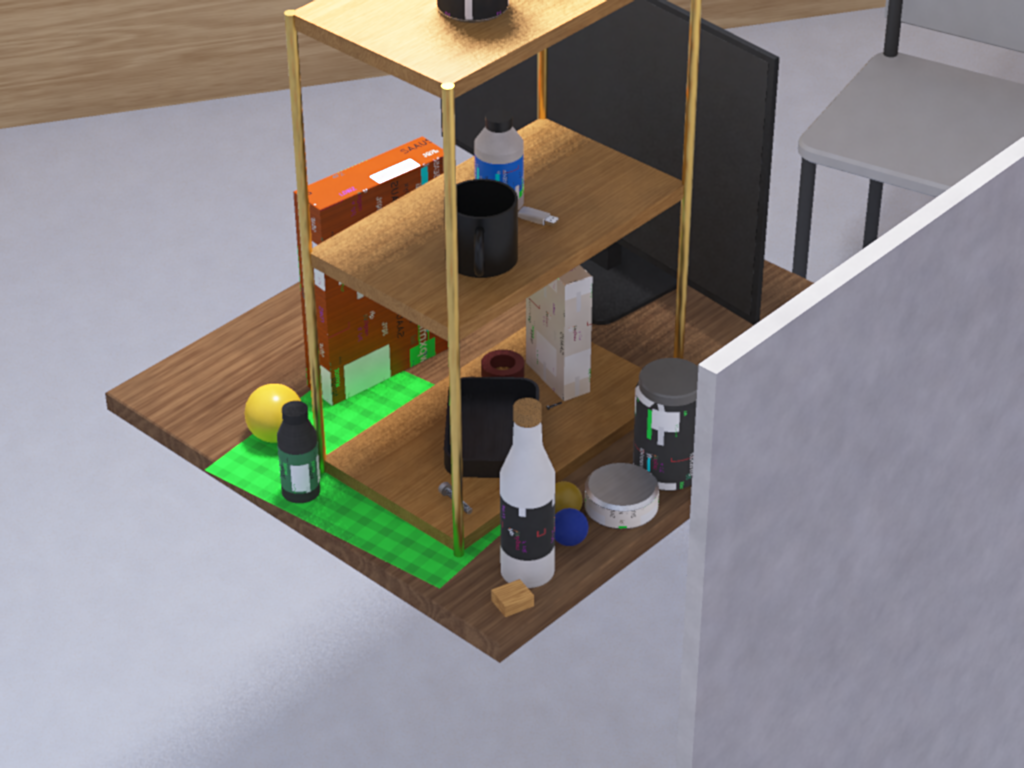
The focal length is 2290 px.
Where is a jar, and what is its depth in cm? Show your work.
Position in the image: (666, 421)
Opposite edges: (660, 489), (668, 358)
Size in pixels = sqrt((668 - 660)^2 + (489 - 358)^2) = 131 px
Actual size ≈ 15.4 cm
Depth = focal length * actual size / size in pixels = 2290 * 15.4 / 131 = 269.2 cm
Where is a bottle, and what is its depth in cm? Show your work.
Position in the image: (298, 454)
Opposite edges: (278, 453), (317, 450)
Size in pixels = sqrt((317 - 278)^2 + (453 - 450)^2) = 39 px
Actual size ≈ 4.4 cm
Depth = focal length * actual size / size in pixels = 2290 * 4.4 / 39 = 258.4 cm
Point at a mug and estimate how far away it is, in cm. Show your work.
Position in the image: (486, 228)
Opposite edges: (487, 179), (487, 277)
Size in pixels = 277 - 179 = 98 px
Actual size ≈ 11.0 cm
Depth = focal length * actual size / size in pixels = 2290 * 11.0 / 98 = 257.0 cm
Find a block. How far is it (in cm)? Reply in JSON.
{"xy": [512, 598], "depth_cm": 249.9}
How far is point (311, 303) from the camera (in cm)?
254.9
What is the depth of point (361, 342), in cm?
277.9
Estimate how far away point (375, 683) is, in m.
3.699
